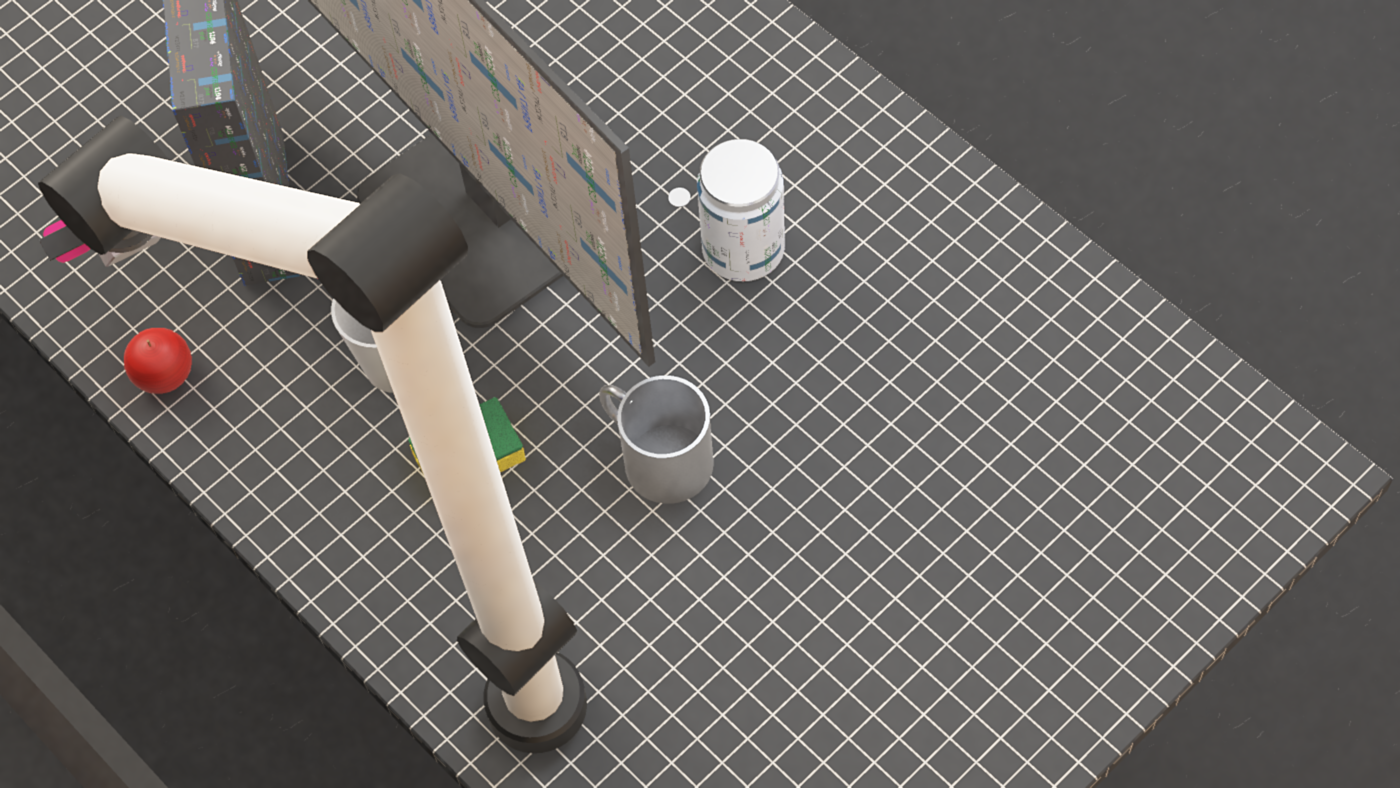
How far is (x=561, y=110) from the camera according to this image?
202.5cm

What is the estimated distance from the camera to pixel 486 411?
2343 mm

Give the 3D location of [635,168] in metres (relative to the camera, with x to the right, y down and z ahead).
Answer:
(-0.066, -0.230, 2.502)

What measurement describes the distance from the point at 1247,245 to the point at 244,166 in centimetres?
153.7

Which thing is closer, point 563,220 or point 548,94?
point 548,94

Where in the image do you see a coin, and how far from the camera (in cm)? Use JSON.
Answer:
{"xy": [679, 197], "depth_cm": 248.1}

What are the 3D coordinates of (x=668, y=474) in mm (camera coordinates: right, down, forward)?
(-29, 74, 2268)

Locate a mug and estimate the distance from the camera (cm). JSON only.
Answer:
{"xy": [663, 437], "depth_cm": 235.2}

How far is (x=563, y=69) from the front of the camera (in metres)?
2.564

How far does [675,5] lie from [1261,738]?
1.148 metres

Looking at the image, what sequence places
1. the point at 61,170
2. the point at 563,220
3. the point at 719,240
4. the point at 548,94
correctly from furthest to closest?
the point at 719,240 → the point at 563,220 → the point at 548,94 → the point at 61,170

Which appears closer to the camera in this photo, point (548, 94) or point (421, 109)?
point (548, 94)

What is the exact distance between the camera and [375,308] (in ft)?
5.008

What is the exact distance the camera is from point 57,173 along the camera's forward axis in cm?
175.5

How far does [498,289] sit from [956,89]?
118.8 cm

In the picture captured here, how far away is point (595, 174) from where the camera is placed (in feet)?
6.742

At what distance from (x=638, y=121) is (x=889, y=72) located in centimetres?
99.1

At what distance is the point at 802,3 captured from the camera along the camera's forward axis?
3510 mm

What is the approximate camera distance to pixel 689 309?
7.945ft
